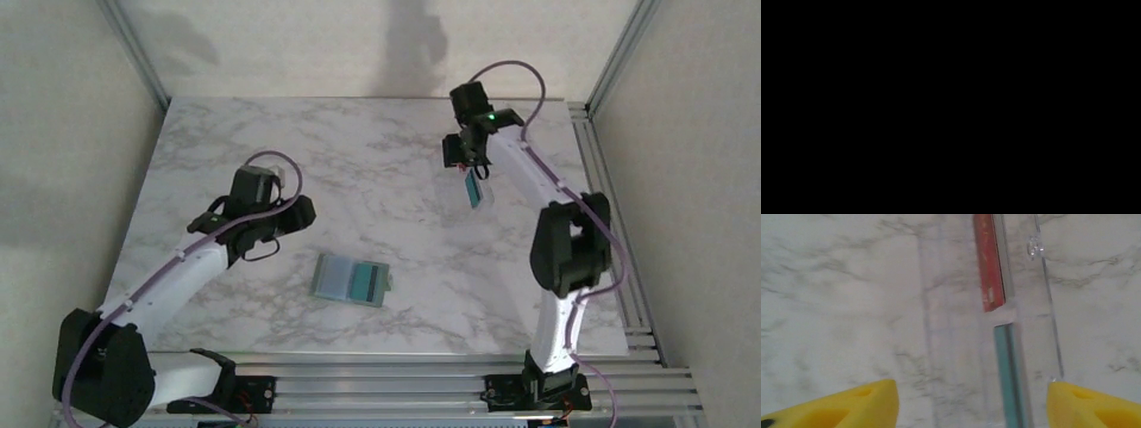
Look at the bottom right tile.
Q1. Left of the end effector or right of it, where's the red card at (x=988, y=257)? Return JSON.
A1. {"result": "right"}

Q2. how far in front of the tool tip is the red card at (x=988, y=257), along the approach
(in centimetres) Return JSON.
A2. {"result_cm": 11.2}

